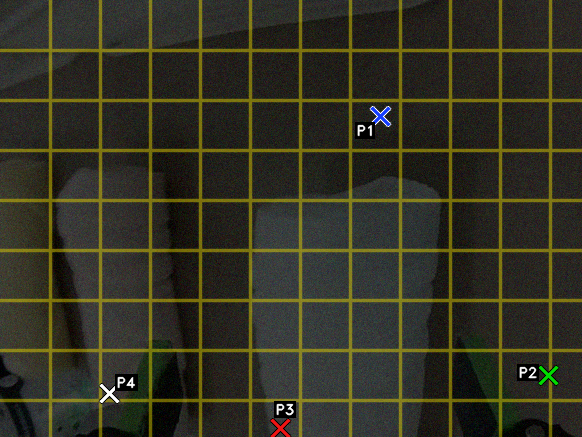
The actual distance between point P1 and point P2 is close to 0.160 metres.
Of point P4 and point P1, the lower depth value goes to point P1.
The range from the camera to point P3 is 0.228 metres.
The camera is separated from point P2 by 0.215 metres.
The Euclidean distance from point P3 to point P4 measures 0.159 metres.
